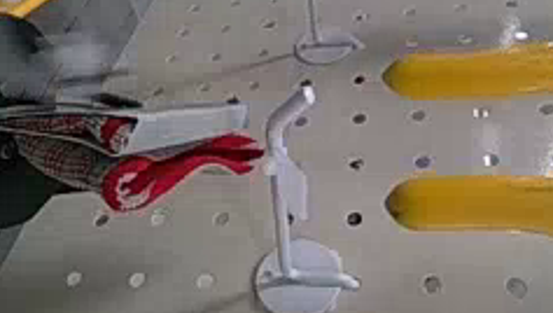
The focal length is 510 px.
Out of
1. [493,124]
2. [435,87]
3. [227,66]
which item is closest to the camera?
[435,87]

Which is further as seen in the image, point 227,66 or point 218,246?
point 227,66

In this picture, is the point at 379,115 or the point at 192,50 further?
the point at 192,50

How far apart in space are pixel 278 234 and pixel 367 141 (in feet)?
0.278

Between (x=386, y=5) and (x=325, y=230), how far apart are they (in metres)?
0.162

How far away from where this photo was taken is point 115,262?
21.9 cm

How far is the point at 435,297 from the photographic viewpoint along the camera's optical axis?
7.11 inches

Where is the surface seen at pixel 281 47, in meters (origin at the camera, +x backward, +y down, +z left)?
(-0.296, -0.065, -0.003)

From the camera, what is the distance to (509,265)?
0.182 m

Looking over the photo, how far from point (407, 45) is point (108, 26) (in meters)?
0.633

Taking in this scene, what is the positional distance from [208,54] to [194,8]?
6.4 cm

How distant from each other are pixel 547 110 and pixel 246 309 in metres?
0.159

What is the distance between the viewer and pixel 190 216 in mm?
228

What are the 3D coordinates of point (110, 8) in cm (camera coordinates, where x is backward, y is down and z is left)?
(-80.3, -23.8, 26.4)

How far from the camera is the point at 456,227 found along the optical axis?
10.7cm

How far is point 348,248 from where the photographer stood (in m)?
0.201

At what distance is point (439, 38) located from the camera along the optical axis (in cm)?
27.3

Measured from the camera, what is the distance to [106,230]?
233 mm

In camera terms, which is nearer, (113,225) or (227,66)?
(113,225)

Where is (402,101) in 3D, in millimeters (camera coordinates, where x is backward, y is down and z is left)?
(-247, -27, -63)

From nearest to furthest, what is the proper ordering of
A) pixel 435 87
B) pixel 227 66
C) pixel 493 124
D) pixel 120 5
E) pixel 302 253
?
1. pixel 435 87
2. pixel 302 253
3. pixel 493 124
4. pixel 227 66
5. pixel 120 5

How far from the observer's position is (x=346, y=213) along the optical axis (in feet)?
0.693

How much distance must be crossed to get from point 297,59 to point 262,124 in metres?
0.053
